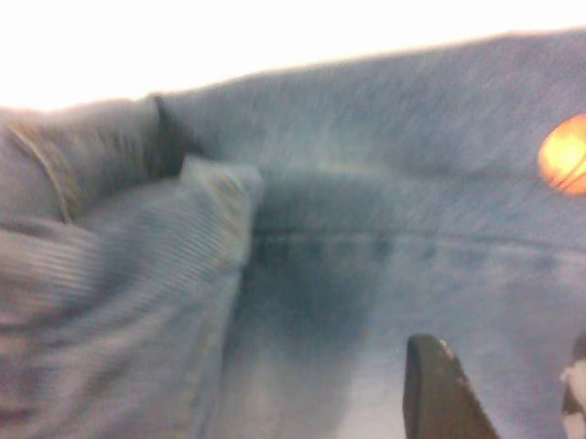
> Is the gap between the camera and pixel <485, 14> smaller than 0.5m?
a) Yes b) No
a
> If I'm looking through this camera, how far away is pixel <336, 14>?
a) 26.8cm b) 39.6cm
a
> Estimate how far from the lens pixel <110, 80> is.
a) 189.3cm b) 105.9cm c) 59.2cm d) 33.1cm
d
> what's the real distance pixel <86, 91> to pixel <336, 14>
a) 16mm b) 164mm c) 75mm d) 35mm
b
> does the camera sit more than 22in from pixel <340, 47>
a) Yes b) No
b
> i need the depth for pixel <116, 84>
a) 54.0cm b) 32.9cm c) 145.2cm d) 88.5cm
b
